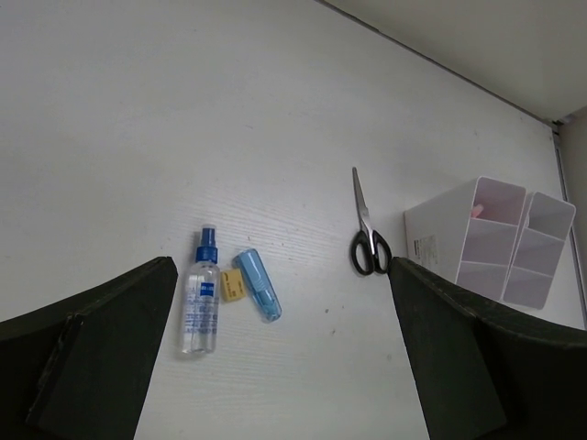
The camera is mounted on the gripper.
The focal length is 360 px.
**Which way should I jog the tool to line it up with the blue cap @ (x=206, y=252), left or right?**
Left.

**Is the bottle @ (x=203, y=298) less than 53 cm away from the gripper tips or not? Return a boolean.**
True

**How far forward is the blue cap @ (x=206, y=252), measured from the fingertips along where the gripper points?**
Around 13.1 cm.

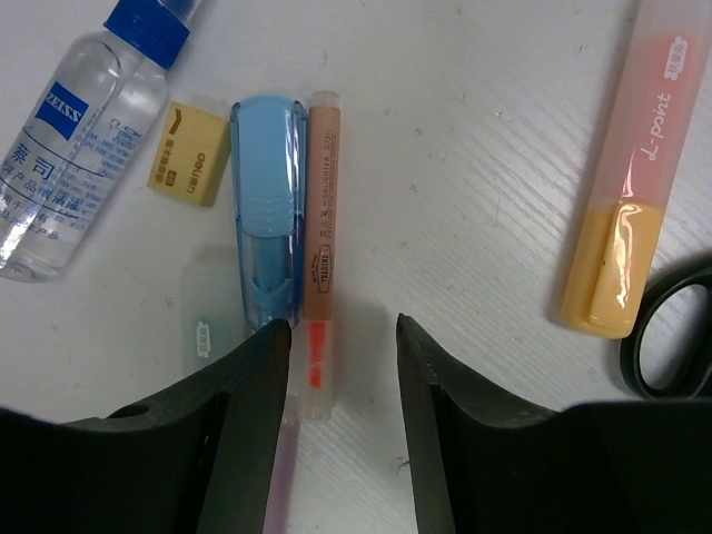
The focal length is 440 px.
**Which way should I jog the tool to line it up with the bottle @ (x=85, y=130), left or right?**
Left.

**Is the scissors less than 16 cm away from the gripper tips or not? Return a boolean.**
True

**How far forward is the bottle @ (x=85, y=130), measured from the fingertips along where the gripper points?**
Around 4.4 cm.

